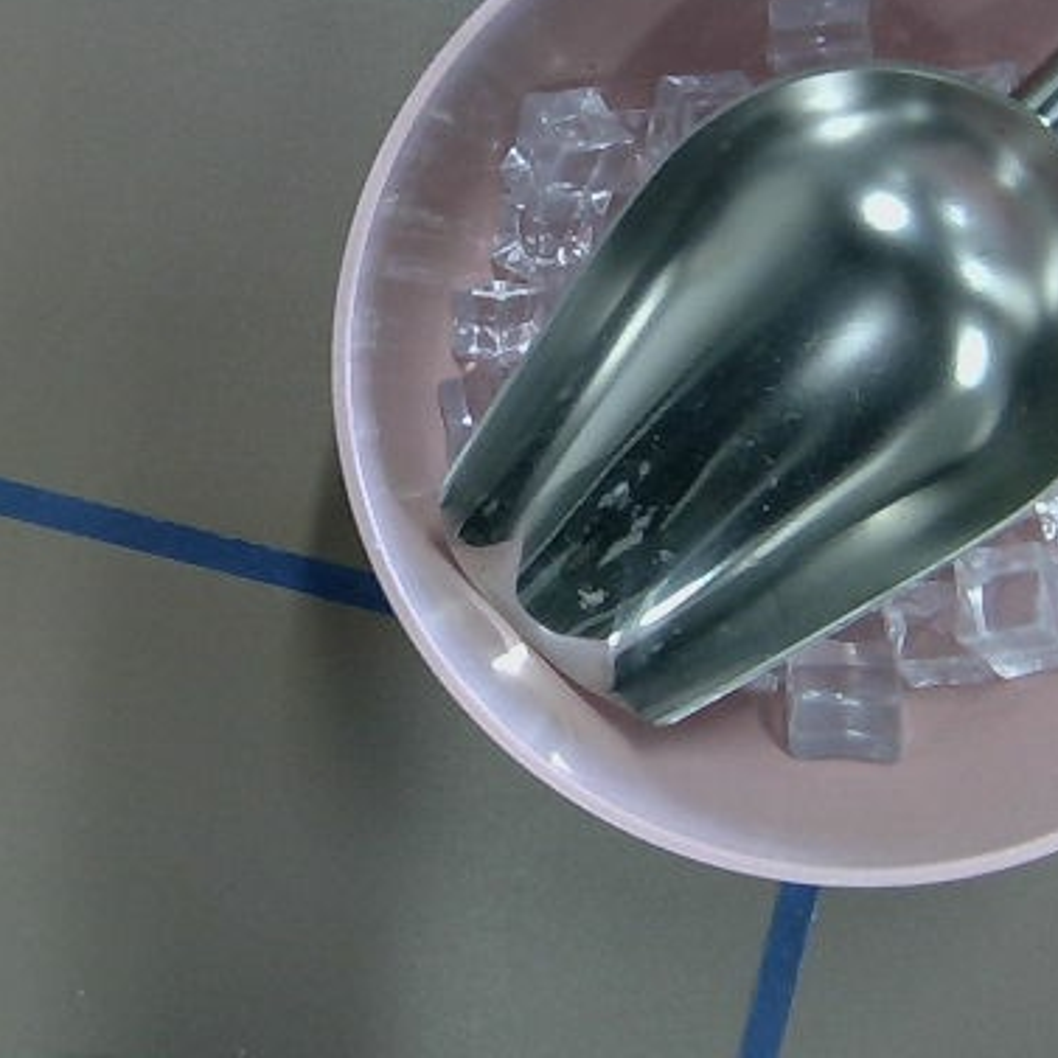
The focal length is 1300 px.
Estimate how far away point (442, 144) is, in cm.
27.6
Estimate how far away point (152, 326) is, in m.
0.355
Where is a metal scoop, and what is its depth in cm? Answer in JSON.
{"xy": [843, 335], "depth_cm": 25.3}
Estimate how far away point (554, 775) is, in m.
0.251
